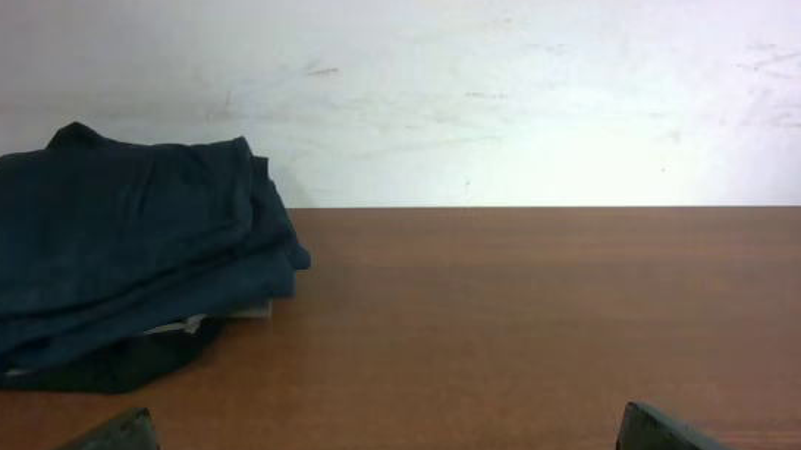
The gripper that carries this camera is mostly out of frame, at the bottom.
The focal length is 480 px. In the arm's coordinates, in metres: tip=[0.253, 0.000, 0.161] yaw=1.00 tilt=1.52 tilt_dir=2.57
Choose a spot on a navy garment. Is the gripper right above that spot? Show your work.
Navy garment: at (123, 238)
Spot straight below the gripper: below the picture
Error right in the picture ≈ -0.220 m
Error up in the picture ≈ 0.285 m
Picture right, in the arm's axes = (cos(yaw), sin(yaw)) = (cos(1.00), sin(1.00)) = (0.540, 0.841)
Picture up, in the arm's axes = (-sin(yaw), cos(yaw)) = (-0.841, 0.540)
Move = error right · picture right + error up · picture up = -0.220 · (0.540, 0.841) + 0.285 · (-0.841, 0.540) = (-0.358, -0.031) m
Goal = tip + move = (0.253, 0.000) + (-0.358, -0.031) = (-0.105, -0.031) m
Distance to move = √((-0.358)² + (-0.031)²) = 0.359 m
Lined up (within 0.02 m)? 0.359 ≥ 0.02, so no
